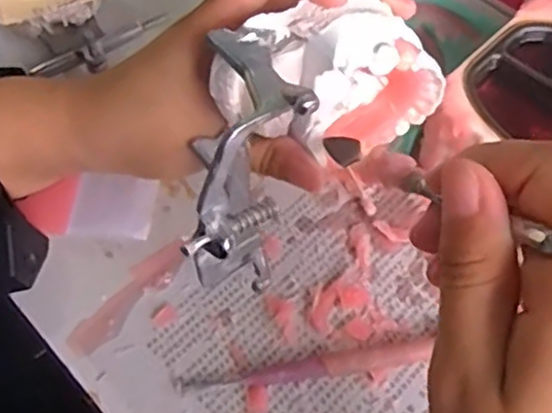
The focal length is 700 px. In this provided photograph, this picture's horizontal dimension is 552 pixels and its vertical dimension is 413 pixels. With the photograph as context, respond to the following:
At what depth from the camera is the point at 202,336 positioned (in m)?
0.324

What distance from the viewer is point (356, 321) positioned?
32.6 centimetres

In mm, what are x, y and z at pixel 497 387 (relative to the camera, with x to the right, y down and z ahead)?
(51, 41, 165)

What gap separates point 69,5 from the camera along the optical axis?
1.299 feet

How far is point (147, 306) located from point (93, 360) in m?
0.032

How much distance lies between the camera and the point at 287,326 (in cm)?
32.5

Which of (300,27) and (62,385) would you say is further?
(62,385)

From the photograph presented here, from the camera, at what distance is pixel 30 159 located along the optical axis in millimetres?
307

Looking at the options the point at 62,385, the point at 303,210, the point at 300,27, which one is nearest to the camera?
the point at 300,27

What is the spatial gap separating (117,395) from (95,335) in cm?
2.9

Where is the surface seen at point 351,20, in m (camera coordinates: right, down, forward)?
(0.029, -0.071, 0.262)

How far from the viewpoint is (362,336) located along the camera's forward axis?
1.057ft

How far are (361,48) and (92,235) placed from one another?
0.555ft

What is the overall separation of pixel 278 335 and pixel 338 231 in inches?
2.41

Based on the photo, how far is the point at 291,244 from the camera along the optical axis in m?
0.348

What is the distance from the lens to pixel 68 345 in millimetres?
320

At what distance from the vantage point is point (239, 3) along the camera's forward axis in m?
0.273

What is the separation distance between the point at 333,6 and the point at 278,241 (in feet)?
0.423

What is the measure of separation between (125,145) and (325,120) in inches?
3.33

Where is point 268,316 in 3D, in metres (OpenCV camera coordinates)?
(-0.003, 0.050, 0.328)

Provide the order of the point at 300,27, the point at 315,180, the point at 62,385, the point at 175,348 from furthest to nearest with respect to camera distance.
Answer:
the point at 62,385
the point at 175,348
the point at 315,180
the point at 300,27

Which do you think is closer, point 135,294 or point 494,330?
point 494,330

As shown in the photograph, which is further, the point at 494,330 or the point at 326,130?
the point at 326,130
